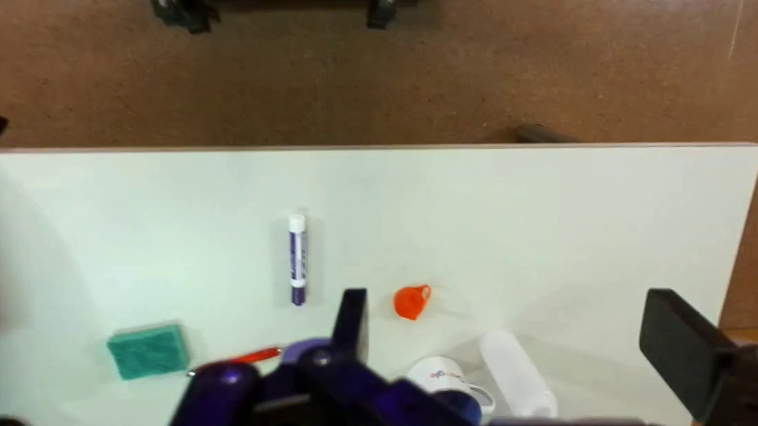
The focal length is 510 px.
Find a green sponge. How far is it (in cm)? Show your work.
Pixel: (147, 352)
Endpoints: (144, 328), (152, 376)
Size in pixels = sqrt((152 - 144)^2 + (376 - 328)^2) = 49 px
True size ≈ 6.4 cm
Distance from the camera = focal length * true size / size in pixels = 510 * 6.4 / 49 = 66.6 cm
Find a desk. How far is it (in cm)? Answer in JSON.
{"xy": [549, 214], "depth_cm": 67.2}
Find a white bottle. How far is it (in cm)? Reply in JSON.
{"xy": [517, 375], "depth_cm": 61.2}
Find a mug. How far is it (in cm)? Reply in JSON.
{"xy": [438, 374], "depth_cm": 67.9}
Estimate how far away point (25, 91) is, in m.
1.200
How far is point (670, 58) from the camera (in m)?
1.412
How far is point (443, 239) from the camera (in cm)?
66.2
